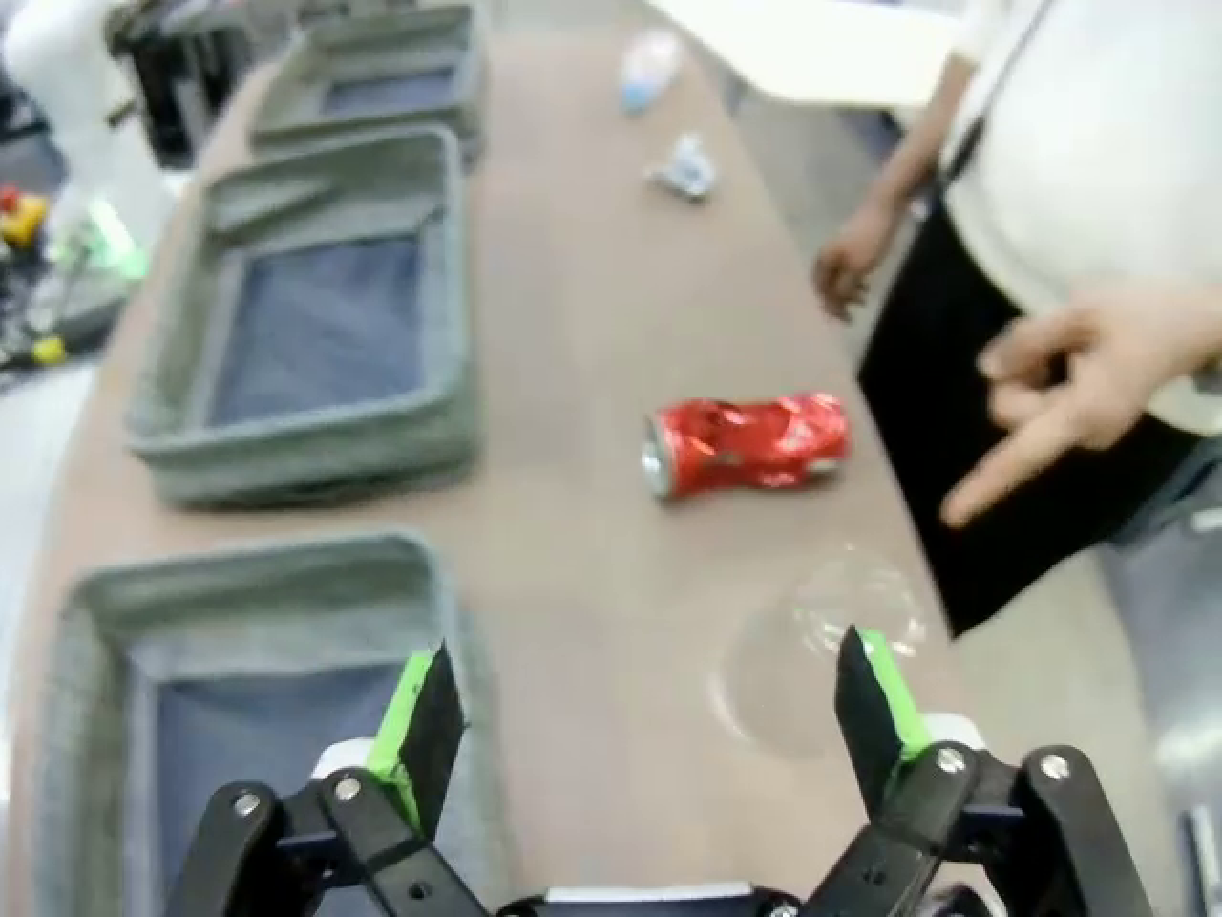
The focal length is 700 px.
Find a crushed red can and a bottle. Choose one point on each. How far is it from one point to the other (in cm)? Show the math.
Crushed red can: pixel (707, 444), depth: about 40.2 cm
Bottle: pixel (655, 52), depth: about 70.9 cm
Gap across the image: about 46.6 cm
Depth gap = 70.9 - 40.2 = 30.7 cm
Straight-line distance = sqrt(gap across the image^2 + depth gap^2) = sqrt(46.6^2 + 30.7^2) = 55.8 cm
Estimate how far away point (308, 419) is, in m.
0.35
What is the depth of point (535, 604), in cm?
38.6
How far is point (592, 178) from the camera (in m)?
0.62
